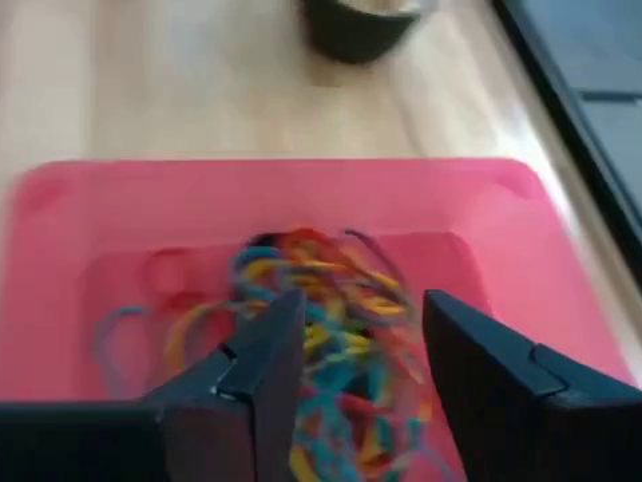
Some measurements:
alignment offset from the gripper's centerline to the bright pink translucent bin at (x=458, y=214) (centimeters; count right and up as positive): (7, -3)
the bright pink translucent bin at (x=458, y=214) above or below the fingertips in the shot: above
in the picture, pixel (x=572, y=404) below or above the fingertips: below
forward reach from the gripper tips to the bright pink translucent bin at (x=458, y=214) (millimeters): 167
